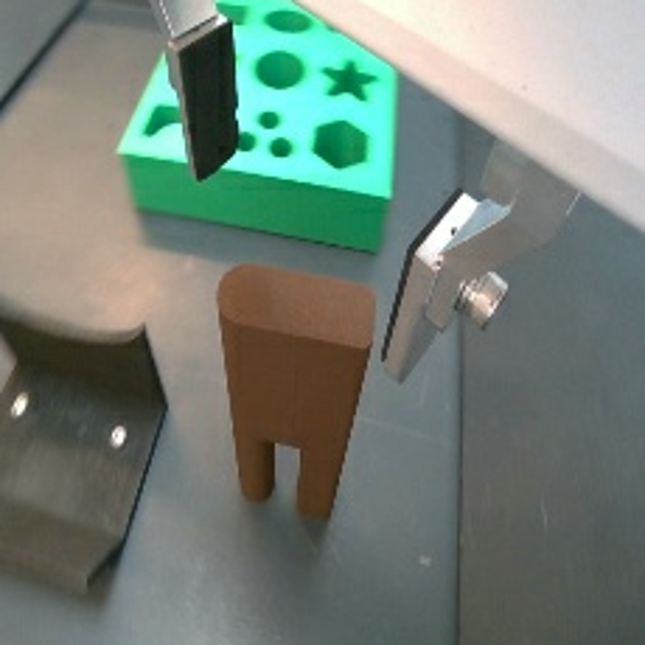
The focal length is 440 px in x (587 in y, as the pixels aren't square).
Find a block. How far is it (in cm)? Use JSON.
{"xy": [298, 346], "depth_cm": 16.8}
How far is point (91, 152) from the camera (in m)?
0.446
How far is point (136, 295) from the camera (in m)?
0.364
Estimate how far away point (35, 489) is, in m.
0.283
